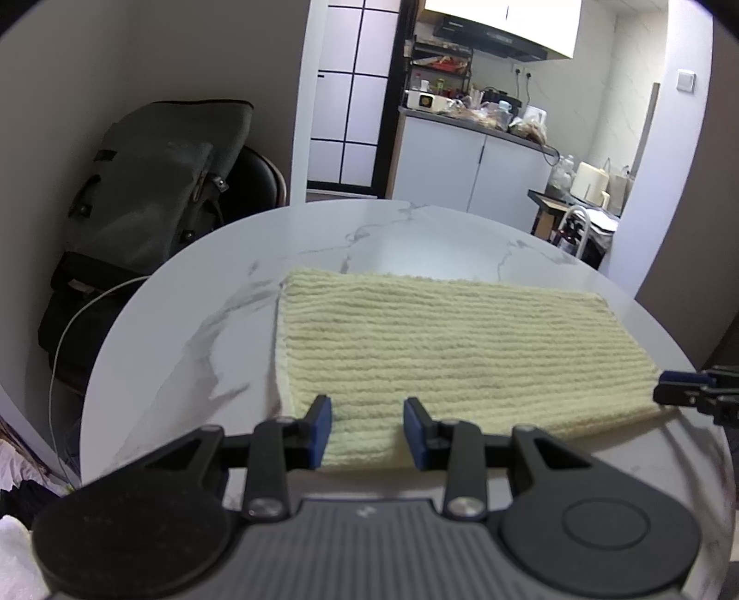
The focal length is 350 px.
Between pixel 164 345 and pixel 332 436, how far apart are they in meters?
0.126

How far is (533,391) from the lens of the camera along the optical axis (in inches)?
7.50

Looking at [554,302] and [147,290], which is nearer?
[147,290]

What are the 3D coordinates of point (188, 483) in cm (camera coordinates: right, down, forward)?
(-3.8, 3.4, 6.1)

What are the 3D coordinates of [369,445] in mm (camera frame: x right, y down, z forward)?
(2, 54, 148)

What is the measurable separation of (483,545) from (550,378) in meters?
0.187

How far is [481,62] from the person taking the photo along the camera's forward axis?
67.97 inches

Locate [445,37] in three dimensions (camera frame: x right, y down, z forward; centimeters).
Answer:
(52.7, -188.7, 158.9)

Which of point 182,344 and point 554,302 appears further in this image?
point 554,302

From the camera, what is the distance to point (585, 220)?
1073mm

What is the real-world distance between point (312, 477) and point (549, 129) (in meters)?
2.711

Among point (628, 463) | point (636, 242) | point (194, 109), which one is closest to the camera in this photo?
point (628, 463)

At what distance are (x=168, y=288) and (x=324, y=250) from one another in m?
0.145

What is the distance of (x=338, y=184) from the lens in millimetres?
2458

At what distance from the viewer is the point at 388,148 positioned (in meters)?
2.248

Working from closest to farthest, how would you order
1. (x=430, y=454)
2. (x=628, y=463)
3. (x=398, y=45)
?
1. (x=430, y=454)
2. (x=628, y=463)
3. (x=398, y=45)

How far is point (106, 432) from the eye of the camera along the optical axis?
13.4cm

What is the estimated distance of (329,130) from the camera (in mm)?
2181

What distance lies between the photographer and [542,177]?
1.779 m

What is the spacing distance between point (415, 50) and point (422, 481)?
2458 mm

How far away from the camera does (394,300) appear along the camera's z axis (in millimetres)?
239

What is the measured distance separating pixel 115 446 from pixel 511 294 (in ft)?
1.032

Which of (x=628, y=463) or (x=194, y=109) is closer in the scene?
(x=628, y=463)
